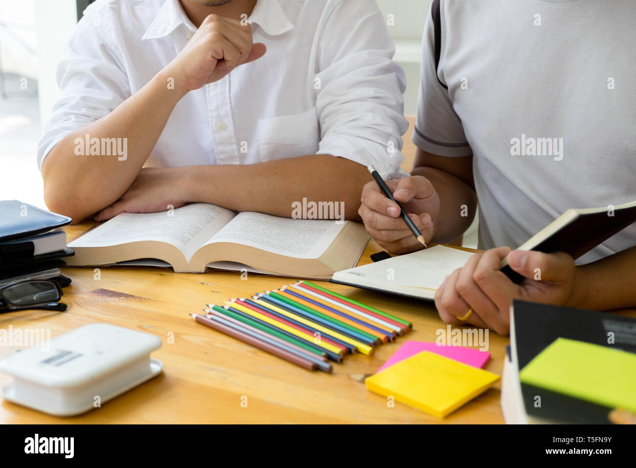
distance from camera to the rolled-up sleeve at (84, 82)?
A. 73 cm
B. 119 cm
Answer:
B
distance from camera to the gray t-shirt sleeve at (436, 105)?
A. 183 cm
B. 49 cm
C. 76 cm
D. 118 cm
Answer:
D
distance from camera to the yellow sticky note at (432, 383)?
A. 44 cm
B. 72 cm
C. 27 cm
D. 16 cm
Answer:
B
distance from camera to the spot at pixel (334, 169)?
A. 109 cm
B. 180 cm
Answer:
A
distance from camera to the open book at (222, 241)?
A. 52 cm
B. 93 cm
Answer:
B
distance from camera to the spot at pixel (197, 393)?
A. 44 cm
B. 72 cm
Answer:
B
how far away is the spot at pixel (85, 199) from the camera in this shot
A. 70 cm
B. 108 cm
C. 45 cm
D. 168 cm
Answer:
B
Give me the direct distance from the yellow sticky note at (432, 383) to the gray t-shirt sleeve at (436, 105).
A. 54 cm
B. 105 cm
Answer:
A
